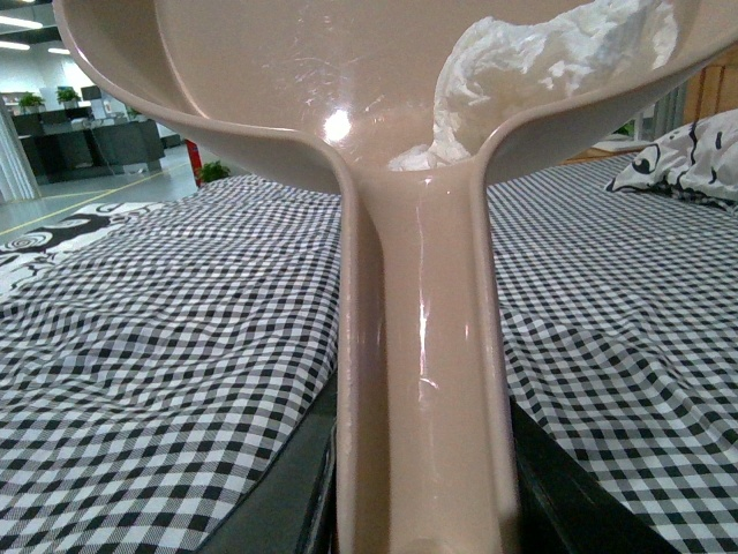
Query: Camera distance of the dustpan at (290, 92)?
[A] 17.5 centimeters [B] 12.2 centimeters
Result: A
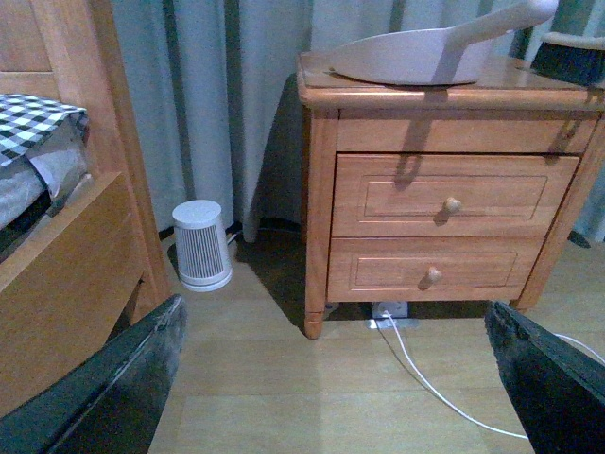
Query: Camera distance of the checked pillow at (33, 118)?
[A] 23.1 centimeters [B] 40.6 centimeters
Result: B
